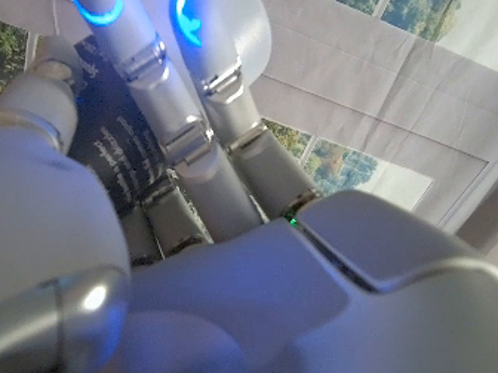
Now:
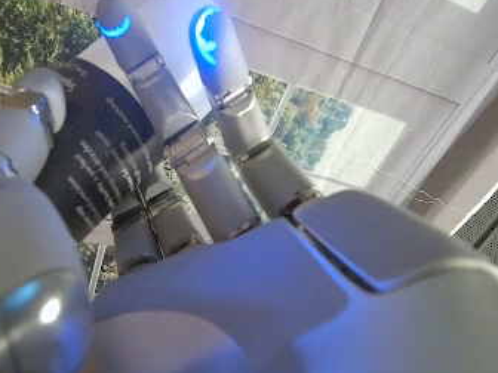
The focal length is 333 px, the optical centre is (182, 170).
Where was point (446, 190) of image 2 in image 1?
[478, 248]
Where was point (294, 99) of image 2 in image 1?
[317, 151]
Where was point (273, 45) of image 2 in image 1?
[297, 98]
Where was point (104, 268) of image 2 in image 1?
hidden
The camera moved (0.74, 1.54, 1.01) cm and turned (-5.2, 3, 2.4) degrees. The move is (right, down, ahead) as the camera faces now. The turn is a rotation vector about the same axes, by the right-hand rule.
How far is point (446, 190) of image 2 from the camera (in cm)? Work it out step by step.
In image 1: (478, 248)
Lens distortion: small, but non-square pixels can throw off triangulation
Depth by eye ~ 54.3 cm
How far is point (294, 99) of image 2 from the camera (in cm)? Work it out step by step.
In image 1: (317, 151)
Lens distortion: small, but non-square pixels can throw off triangulation
Depth by eye ~ 46.7 cm
